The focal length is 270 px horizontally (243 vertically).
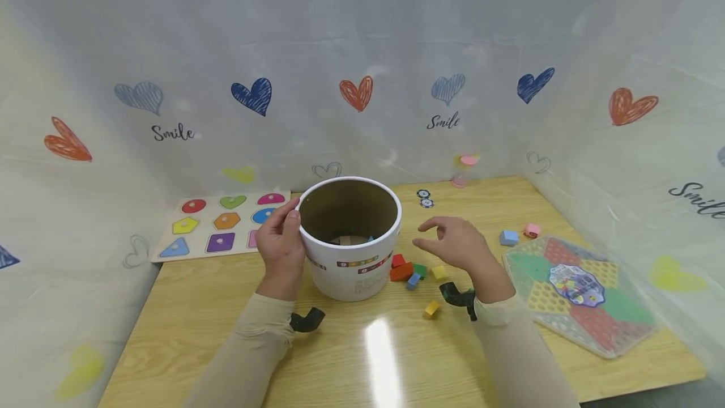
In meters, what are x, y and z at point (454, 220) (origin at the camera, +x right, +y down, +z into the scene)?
(0.154, 0.033, 0.467)

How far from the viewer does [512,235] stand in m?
0.633

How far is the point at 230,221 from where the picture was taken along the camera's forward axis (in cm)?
67.7

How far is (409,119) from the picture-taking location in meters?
0.628

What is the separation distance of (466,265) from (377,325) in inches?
8.62

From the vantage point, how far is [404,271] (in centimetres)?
57.9

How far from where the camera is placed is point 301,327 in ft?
1.390

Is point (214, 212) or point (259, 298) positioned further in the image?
point (214, 212)

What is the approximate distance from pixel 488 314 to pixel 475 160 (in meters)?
0.488

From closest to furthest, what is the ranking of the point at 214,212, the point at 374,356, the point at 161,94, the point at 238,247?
the point at 374,356 → the point at 161,94 → the point at 238,247 → the point at 214,212

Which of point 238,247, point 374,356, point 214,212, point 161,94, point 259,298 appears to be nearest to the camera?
point 259,298

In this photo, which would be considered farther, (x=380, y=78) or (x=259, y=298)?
(x=380, y=78)

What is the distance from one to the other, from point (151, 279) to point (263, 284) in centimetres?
34.6

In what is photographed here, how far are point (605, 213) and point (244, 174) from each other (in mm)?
869

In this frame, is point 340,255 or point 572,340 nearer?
point 340,255

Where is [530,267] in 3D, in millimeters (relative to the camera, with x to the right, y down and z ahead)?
(364, 157, 594)

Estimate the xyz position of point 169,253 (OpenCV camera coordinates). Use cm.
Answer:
(-44.6, 12.7, 61.0)

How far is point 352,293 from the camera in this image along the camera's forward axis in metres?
0.508

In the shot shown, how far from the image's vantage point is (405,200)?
785 millimetres

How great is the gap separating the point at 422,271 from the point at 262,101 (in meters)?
0.517

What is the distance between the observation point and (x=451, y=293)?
17.58 inches

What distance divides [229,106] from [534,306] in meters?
0.757

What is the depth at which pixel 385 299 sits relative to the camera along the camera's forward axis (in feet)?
1.811
